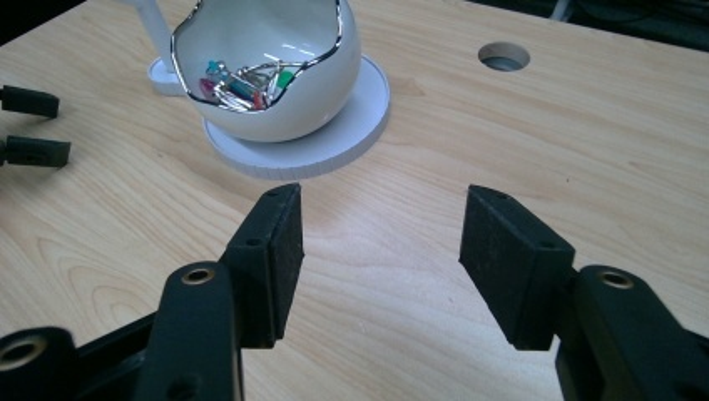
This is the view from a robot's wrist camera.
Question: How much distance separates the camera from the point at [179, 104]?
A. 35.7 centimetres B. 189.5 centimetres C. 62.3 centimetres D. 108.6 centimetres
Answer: A

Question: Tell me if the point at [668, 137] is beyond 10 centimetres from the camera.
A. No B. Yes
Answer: B

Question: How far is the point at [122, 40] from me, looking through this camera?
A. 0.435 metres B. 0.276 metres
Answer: A

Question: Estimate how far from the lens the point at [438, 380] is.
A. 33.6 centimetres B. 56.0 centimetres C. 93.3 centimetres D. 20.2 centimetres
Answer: D

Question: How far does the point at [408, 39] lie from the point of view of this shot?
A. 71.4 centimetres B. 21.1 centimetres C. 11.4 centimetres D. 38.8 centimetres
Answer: D

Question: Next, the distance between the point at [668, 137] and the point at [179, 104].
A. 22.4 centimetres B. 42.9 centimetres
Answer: B

